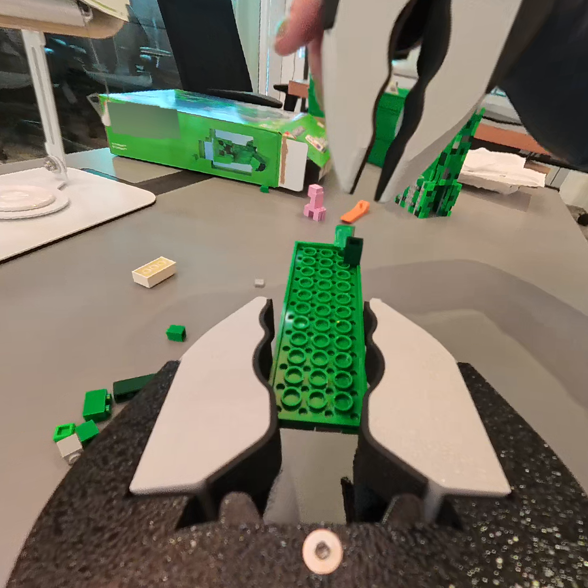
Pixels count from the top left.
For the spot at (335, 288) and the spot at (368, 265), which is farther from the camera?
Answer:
the spot at (368, 265)
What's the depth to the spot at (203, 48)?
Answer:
127.0 centimeters
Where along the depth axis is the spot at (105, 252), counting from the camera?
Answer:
31.7 centimeters
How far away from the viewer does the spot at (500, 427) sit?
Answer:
6.8 centimeters
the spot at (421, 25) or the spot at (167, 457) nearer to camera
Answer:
the spot at (167, 457)
